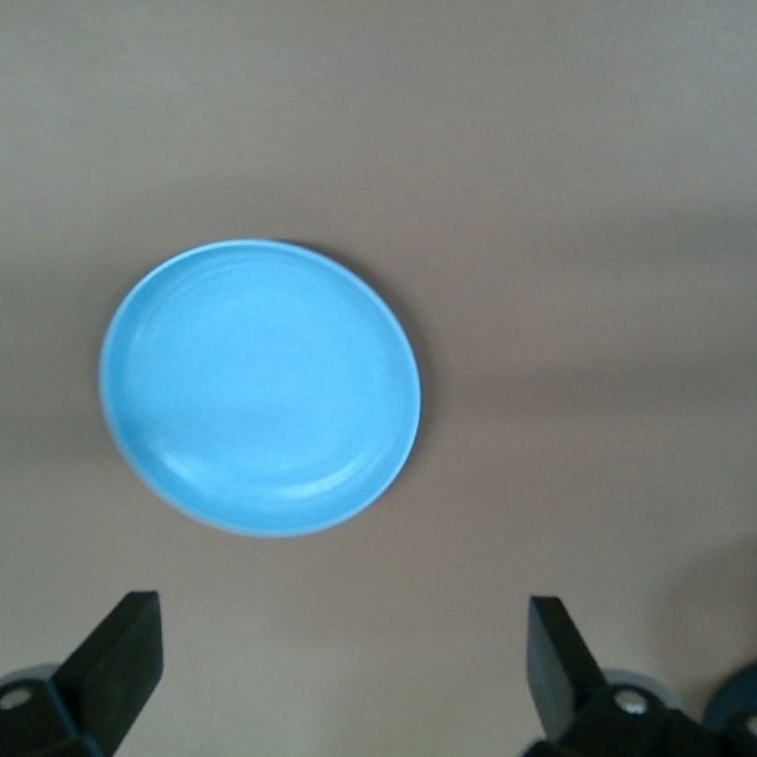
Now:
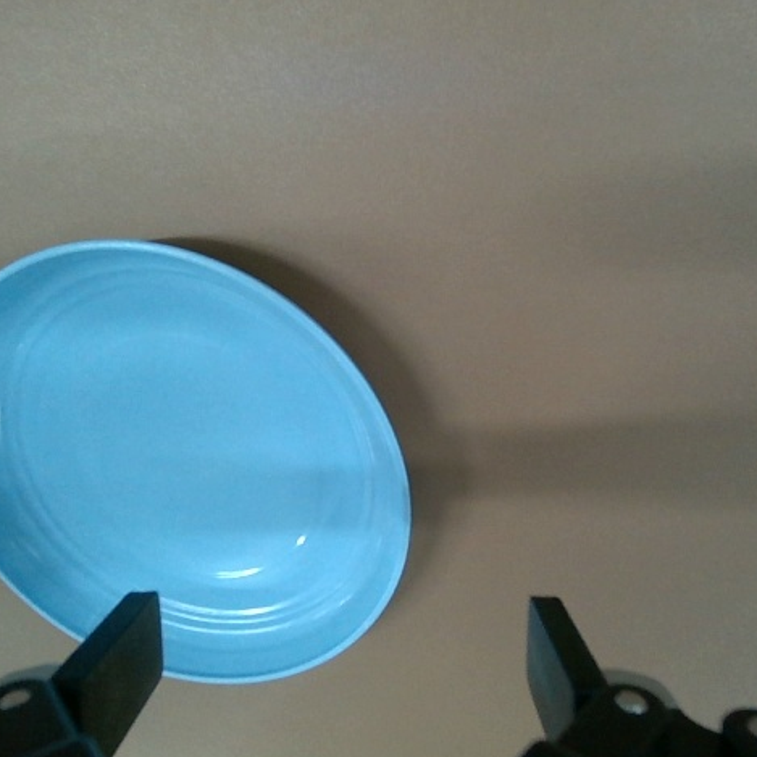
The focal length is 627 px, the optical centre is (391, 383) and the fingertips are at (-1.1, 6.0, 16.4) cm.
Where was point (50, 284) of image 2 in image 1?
[194, 268]
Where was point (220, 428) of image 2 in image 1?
[295, 366]
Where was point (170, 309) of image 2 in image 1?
[270, 284]
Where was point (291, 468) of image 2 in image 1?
[339, 394]
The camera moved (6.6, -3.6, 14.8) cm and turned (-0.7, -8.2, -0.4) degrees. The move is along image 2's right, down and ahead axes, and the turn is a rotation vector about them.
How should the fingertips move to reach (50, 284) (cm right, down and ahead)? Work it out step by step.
In image 1: (194, 268)
Lens distortion: small
Corrected for the turn = (194, 268) rotated by (0.7, 8.2, 0.4) degrees = (289, 263)
Parallax in x = 289 − 50 = 239 px
Pixels from centre = 289 − 391 = -102 px
Depth = (focal length × move right − pixels from centre × move ahead) ÷ parallax = (627 × 6.6 − (-102) × 14.8) ÷ 239 = (4138.2 − (-1509.6)) ÷ 239 = 5647.8 ÷ 239 = 23.6 cm
Right of the camera ≈ -13.0 cm
Down from the camera ≈ -3.7 cm
Offset = (right, down, depth) − fingertips = (-13.0, -3.7, 23.6) − (-1.1, 6.0, 16.4) = (-11.9, -9.7, 7.2) cm
If I closed now, would that point be between the fingertips? no
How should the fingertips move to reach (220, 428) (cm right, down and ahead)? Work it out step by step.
In image 1: (295, 366)
Lens distortion: small
Corrected for the turn = (295, 366) rotated by (0.7, 8.2, 0.4) degrees = (386, 358)
Parallax in x = 386 − 220 = 166 px
Pixels from centre = 386 − 391 = -5 px
Depth = (focal length × move right − pixels from centre × move ahead) ÷ parallax = (627 × 6.6 − (-5) × 14.8) ÷ 166 = (4138.2 − (-74)) ÷ 166 = 4212.2 ÷ 166 = 25.4 cm
Right of the camera = (x − centre x) × depth ÷ focal length = (220 − 391) × 25.4 ÷ 627 = -6.9 cm
Down from the camera = (y − centre y) × depth ÷ focal length = (428 − 383) × 25.4 ÷ 627 = 1.8 cm
Offset = (right, down, depth) − fingertips = (-6.9, 1.8, 25.4) − (-1.1, 6.0, 16.4) = (-5.8, -4.2, 9.0) cm
If I closed now, would that point be between the fingertips? no
